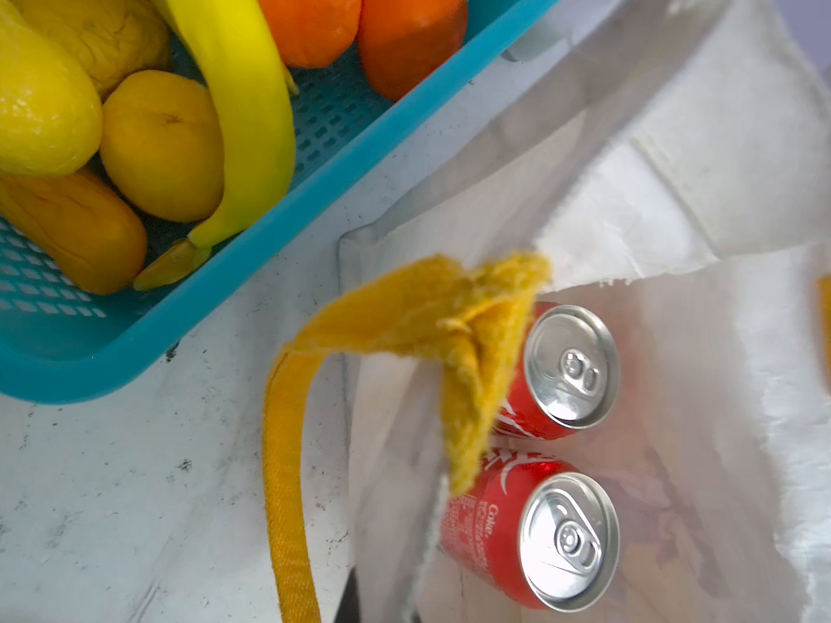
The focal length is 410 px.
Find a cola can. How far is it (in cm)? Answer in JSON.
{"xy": [530, 531], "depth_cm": 17.3}
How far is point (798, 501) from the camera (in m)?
0.143
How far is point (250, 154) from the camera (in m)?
0.183
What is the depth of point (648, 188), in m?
0.105
